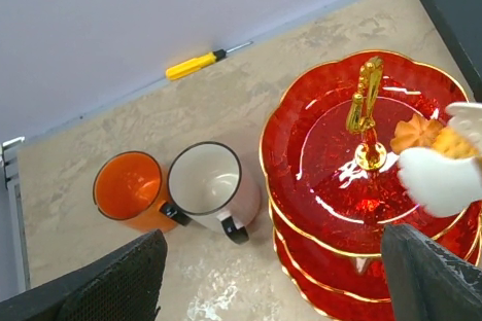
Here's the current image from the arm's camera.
How far is it, along the gripper's heading, from the fingertips to the white mug, in inches? Answer in JSON. -> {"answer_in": 10.5}
The white mug on the left side of the tool? Answer in JSON. -> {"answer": true}
